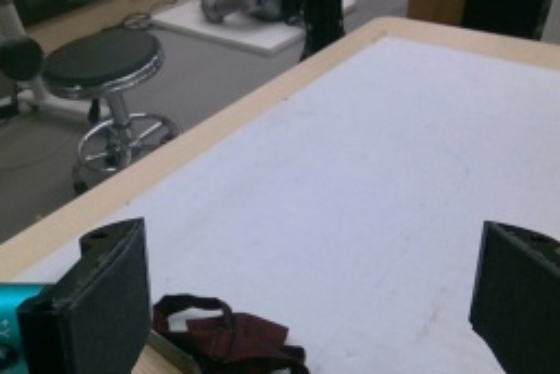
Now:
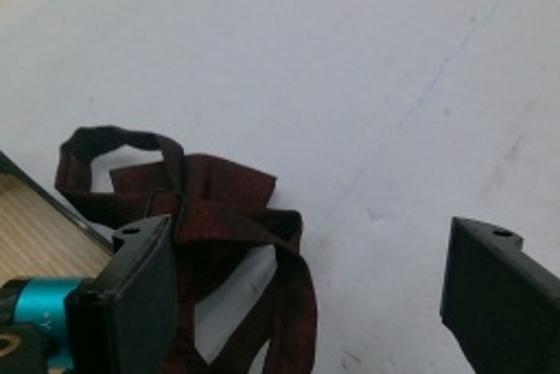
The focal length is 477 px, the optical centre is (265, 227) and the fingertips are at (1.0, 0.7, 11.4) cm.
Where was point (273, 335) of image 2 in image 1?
out of view
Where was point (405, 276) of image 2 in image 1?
out of view
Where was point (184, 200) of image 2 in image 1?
[237, 335]
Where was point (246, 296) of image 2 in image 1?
out of view
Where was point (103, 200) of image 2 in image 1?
[185, 336]
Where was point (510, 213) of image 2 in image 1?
[434, 353]
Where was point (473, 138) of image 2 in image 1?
[410, 308]
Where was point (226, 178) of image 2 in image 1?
[258, 326]
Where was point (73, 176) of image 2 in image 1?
[160, 323]
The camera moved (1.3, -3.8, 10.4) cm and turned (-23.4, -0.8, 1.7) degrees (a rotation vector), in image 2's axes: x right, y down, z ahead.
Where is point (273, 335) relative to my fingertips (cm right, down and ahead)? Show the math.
Match in image 1: out of view, so can't triangulate
Estimated depth ≈ 12.1 cm
Right of the camera = (x - centre x) × depth / focal length = (273 - 265) × 12.1 / 477 = 0.2 cm
Down from the camera = (y - centre y) × depth / focal length = (335 - 227) × 12.1 / 477 = 2.7 cm
From the fingertips = (right, down, depth) - fingertips = (0.2, 2.7, 12.1) - (1.0, 0.7, 11.4) = (-0.8, 2.0, 0.7) cm
Between the fingers? no
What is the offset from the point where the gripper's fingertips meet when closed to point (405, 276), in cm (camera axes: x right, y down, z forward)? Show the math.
Match in image 1: out of view, so can't triangulate
Estimated depth ≈ 15.6 cm
Right of the camera = (x - centre x) × depth / focal length = (405 - 265) × 15.6 / 477 = 4.6 cm
Down from the camera = (y - centre y) × depth / focal length = (276 - 227) × 15.6 / 477 = 1.6 cm
From the fingertips = (right, down, depth) - fingertips = (4.6, 1.6, 15.6) - (1.0, 0.7, 11.4) = (3.6, 0.9, 4.2) cm
Between the fingers? no
